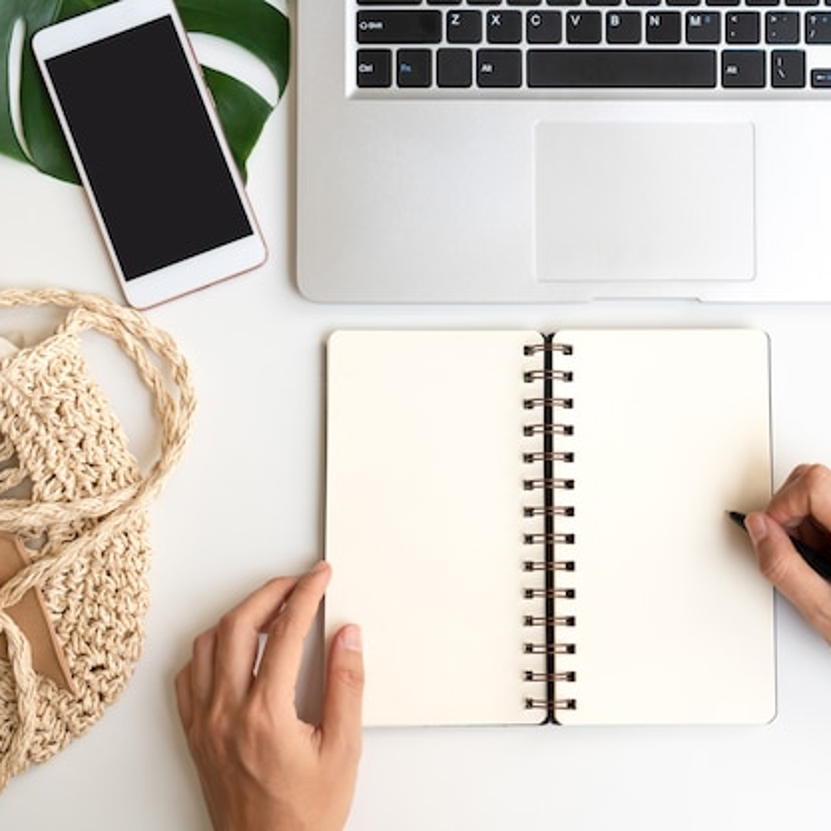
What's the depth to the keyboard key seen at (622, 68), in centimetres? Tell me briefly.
Maybe 71.5 centimeters.
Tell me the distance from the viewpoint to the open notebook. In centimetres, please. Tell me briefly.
Depth: 71.9 centimeters.
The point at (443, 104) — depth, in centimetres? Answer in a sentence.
The camera is 71.1 centimeters from the point at (443, 104).
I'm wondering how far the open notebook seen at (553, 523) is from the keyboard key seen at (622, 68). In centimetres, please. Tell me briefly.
roughly 22.0 centimeters
